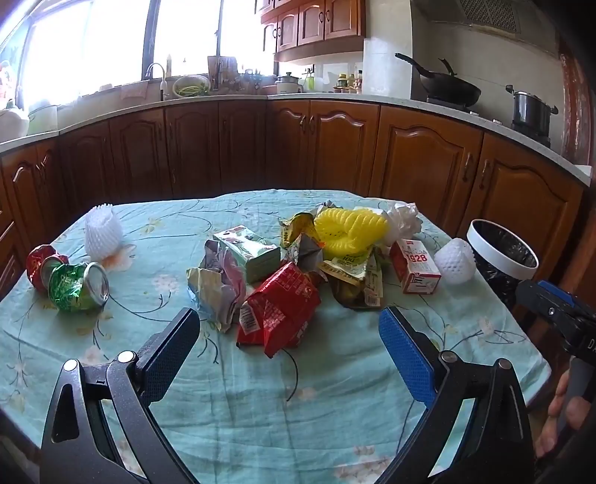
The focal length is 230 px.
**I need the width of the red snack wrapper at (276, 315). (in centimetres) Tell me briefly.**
The red snack wrapper at (276, 315) is roughly 8 centimetres across.

